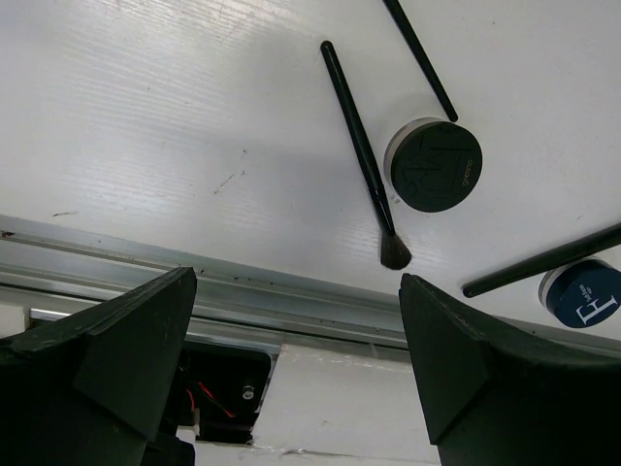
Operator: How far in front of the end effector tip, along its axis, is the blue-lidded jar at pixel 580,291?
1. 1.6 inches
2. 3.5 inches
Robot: 2
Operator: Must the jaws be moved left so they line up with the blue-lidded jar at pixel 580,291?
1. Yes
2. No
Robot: 2
